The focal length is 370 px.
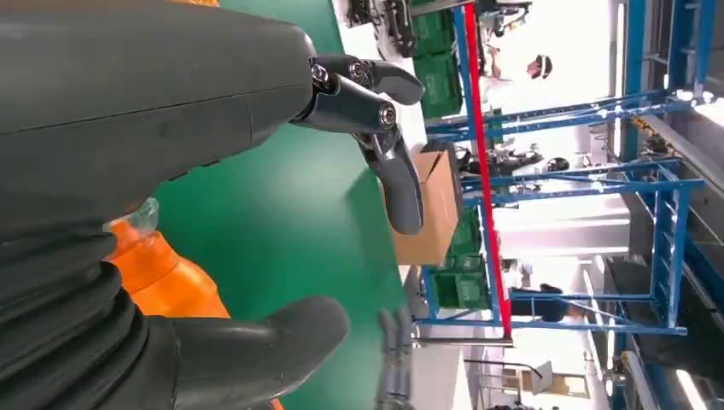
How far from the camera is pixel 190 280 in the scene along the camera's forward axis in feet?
0.95

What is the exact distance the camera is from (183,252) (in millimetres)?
363

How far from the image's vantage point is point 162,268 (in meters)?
0.28

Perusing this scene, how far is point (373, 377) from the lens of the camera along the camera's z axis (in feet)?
2.51

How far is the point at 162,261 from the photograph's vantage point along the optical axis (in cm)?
27.6
